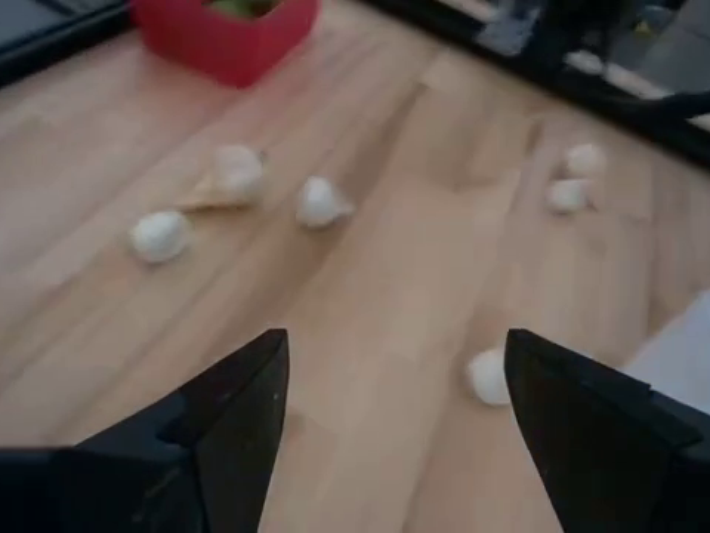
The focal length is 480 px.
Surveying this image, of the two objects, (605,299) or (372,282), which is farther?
(605,299)

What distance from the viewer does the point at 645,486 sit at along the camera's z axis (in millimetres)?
62

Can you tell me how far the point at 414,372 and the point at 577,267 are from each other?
0.193m

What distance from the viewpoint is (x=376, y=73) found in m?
0.511

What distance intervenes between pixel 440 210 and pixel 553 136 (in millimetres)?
219

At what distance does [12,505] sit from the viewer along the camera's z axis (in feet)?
0.118

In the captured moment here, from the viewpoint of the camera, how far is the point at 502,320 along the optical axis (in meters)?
0.343

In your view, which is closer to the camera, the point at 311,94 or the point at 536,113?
the point at 311,94

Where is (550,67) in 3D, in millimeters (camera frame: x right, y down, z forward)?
(236, -240, 574)

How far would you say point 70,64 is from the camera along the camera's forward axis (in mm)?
393

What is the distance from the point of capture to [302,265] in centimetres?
32.7

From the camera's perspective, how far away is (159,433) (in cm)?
6.2

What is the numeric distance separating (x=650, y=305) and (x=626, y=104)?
0.985 ft

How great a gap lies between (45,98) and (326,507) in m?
0.354

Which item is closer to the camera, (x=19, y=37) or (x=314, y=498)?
(x=314, y=498)

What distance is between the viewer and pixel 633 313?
384 millimetres

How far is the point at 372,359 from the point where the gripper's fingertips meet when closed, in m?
0.191

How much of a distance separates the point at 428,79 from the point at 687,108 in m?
0.303

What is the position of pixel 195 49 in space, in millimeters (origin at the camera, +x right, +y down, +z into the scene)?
(-136, -186, 411)

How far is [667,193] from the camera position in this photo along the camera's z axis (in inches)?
20.30

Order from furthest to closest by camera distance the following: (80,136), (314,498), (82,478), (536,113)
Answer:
(536,113) → (80,136) → (314,498) → (82,478)

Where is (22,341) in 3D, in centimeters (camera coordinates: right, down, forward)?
(-17.3, 3.9, 24.9)

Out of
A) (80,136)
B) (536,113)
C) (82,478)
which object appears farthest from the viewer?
(536,113)

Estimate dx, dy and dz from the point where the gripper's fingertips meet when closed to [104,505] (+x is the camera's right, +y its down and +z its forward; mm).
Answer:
(-33, 1, -68)

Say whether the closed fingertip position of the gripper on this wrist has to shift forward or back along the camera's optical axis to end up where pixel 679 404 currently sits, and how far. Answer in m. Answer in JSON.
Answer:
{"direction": "back", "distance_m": 0.039}

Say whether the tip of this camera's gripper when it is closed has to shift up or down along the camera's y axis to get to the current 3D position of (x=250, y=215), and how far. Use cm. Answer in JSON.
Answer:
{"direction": "up", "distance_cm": 5.6}

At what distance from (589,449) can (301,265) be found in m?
0.265
